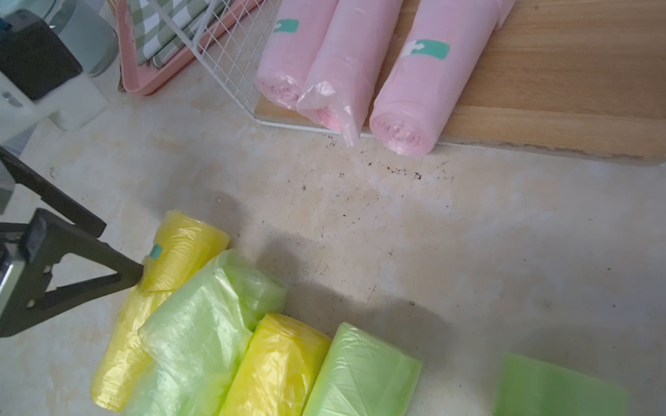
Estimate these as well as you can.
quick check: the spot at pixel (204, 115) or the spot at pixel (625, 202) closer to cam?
the spot at pixel (625, 202)
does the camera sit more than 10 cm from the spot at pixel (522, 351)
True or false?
true
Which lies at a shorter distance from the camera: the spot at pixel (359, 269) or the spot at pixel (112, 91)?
the spot at pixel (359, 269)
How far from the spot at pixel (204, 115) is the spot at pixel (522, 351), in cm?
~34.7 cm
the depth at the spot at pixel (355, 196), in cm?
~24.1 cm
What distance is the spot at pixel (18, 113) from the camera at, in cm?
~17.3 cm
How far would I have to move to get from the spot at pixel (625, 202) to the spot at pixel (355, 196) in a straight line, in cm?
~16.0 cm
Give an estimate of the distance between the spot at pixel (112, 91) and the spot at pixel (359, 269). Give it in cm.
~43.1 cm
